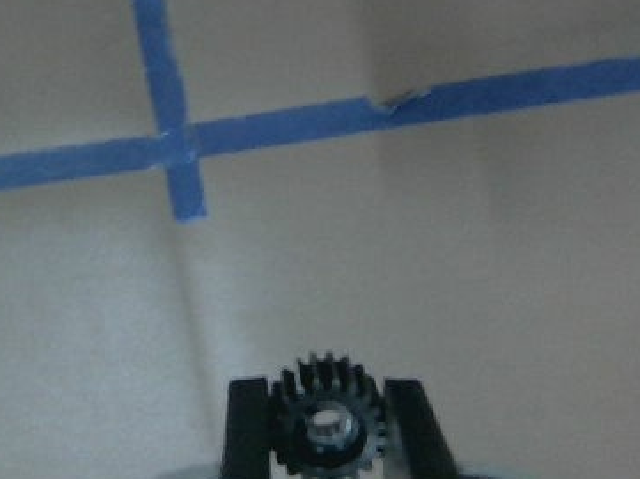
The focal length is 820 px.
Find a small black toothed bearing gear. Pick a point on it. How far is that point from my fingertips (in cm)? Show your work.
Where the fingertips would meet: at (324, 431), depth ≈ 16.0 cm
Small black toothed bearing gear: at (328, 428), depth ≈ 14.6 cm
Ahead = object depth − fingertip depth = 14.6 − 16.0 = -1.4 cm
Right of the fingertips ≈ 0.0 cm
Down from the fingertips ≈ -0.6 cm
Distance = √(ahead² + right² + down²) = √((-1.4)² + 0.0² + (-0.6)²) = 1.5 cm
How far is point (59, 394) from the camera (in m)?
0.25
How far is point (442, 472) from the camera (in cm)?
11.9
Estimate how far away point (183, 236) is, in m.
0.23
